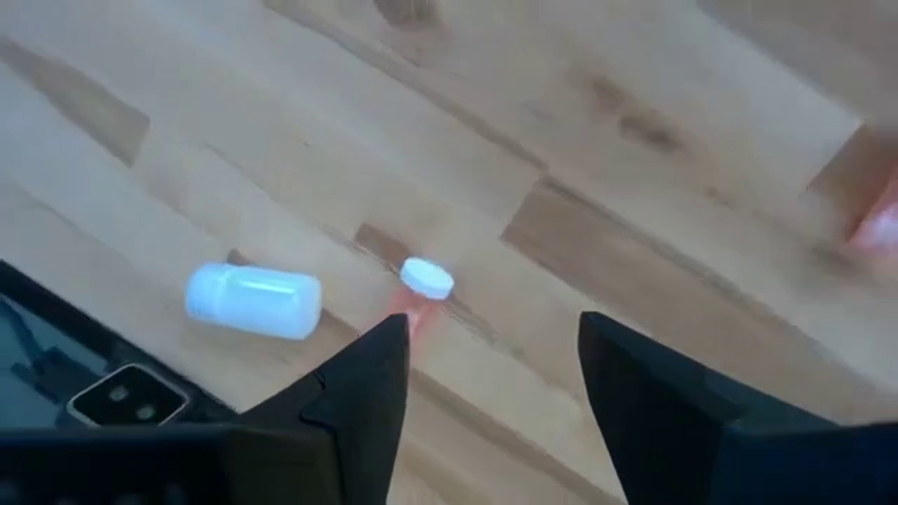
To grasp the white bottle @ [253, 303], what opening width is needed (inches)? Something like 1.3 in.
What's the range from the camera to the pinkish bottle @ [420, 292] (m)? 0.229 m.
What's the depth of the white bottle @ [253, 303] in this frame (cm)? The white bottle @ [253, 303] sits about 22.6 cm away.
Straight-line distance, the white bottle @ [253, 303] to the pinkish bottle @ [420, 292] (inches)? Estimated: 3.3 in.
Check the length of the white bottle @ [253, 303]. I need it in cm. I'd guess 6.7 cm.
